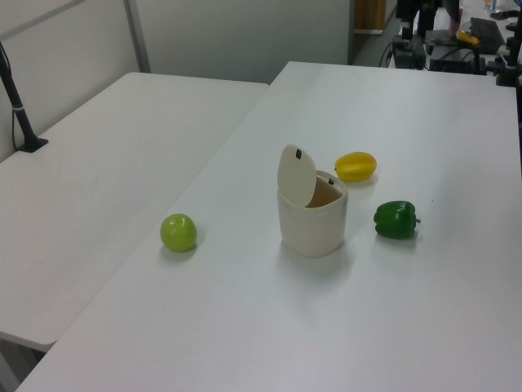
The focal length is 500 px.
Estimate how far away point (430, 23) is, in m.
1.086
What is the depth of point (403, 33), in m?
1.032
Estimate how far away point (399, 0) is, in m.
0.993
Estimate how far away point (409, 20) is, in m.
1.010
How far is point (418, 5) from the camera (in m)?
1.003
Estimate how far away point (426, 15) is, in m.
1.085
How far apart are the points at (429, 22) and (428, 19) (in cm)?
0.7
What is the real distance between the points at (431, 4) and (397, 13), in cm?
10.7
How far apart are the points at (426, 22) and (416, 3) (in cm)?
8.9
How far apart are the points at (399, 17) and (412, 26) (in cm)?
3.7
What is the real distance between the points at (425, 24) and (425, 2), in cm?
7.3
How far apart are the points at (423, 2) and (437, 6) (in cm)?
6.4
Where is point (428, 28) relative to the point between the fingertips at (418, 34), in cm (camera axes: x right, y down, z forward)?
3.1, -2.2, 2.3
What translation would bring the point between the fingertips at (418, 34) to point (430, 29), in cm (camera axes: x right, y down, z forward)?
3.4, -1.8, 2.2
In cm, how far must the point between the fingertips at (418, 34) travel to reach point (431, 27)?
4.5
